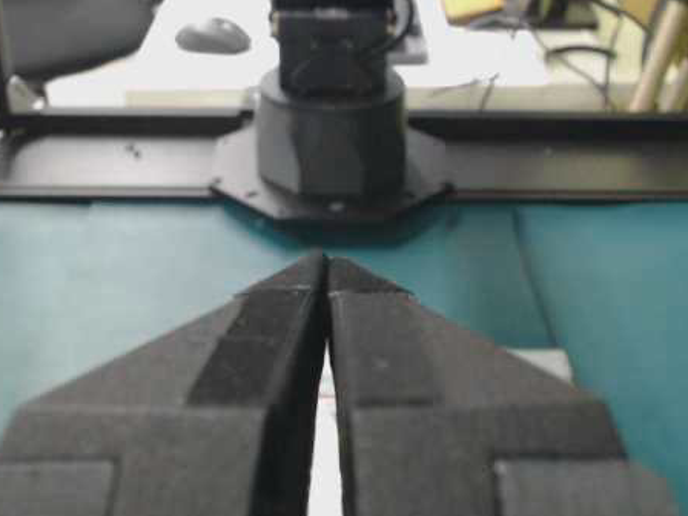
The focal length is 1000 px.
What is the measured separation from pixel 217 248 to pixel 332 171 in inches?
4.04

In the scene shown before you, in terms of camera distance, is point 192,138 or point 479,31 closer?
point 192,138

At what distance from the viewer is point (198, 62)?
1219mm

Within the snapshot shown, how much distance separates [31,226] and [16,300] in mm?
97

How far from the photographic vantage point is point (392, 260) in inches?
28.54

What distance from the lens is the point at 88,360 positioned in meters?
0.62

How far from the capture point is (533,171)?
853 mm

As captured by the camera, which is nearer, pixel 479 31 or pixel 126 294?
pixel 126 294

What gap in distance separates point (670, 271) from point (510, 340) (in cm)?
15.7

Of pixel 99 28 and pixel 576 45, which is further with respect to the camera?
pixel 99 28

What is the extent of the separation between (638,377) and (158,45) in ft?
2.75

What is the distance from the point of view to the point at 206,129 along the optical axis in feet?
2.94

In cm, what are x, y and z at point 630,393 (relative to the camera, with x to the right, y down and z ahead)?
(17.4, 8.2, 60.7)

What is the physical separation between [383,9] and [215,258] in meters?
0.21

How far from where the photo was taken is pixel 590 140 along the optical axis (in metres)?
0.91

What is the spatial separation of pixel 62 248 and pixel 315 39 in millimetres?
238

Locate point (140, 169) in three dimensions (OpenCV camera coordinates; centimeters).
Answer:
(-16.9, -7.3, 82.9)

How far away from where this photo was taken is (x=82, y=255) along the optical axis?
720 millimetres

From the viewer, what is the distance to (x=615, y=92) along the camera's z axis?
119.0cm

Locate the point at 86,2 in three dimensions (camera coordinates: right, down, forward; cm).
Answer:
(-51.6, -51.3, 199.6)

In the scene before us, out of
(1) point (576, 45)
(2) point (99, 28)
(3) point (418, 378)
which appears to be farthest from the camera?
(2) point (99, 28)

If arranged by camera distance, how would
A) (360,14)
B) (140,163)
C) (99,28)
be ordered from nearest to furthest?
(360,14), (140,163), (99,28)

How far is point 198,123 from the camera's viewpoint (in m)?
0.90
